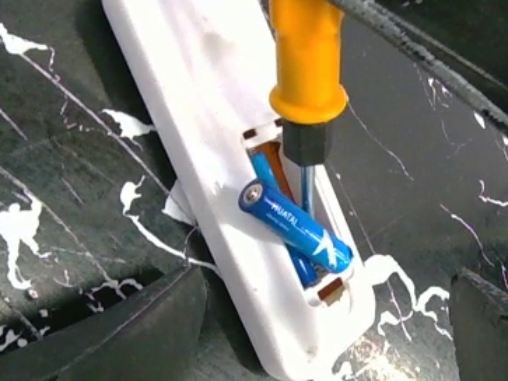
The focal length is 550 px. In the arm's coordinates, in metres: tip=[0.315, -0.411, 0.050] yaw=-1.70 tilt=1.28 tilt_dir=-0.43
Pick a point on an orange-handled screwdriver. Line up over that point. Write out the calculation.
Orange-handled screwdriver: pixel (307, 98)
Going straight down, the gripper lands at: (275, 290)
Error right in the picture: about -0.024 m (measured parallel to the ground, though from here the point appears right of the landing spot)
Error up in the picture: about 0.039 m
Picture right, in the arm's axes = (cos(yaw), sin(yaw)) = (cos(-1.70), sin(-1.70)) = (-0.129, -0.992)
Picture up, in the arm's axes = (-sin(yaw), cos(yaw)) = (0.992, -0.129)
Move = error right * picture right + error up * picture up = -0.024 * (-0.129, -0.992) + 0.039 * (0.992, -0.129) = (0.042, 0.019) m
Goal = tip + move = (0.315, -0.411) + (0.042, 0.019) = (0.357, -0.392) m
Length of the move = sqrt(0.042^2 + 0.019^2) = 0.046 m
Lined up before moving (within 0.02 m)? 0.046 >= 0.02, so no
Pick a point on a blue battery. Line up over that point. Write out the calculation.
Blue battery: pixel (260, 201)
Going straight down, the gripper lands at: (275, 290)
Error right in the picture: about -0.012 m
Error up in the picture: about 0.024 m
Picture right, in the arm's axes = (cos(yaw), sin(yaw)) = (cos(-1.70), sin(-1.70)) = (-0.129, -0.992)
Picture up, in the arm's axes = (-sin(yaw), cos(yaw)) = (0.992, -0.129)
Move = error right * picture right + error up * picture up = -0.012 * (-0.129, -0.992) + 0.024 * (0.992, -0.129) = (0.025, 0.009) m
Goal = tip + move = (0.315, -0.411) + (0.025, 0.009) = (0.340, -0.402) m
Length of the move = sqrt(0.025^2 + 0.009^2) = 0.027 m
Lined up before moving (within 0.02 m)? 0.027 >= 0.02, so no
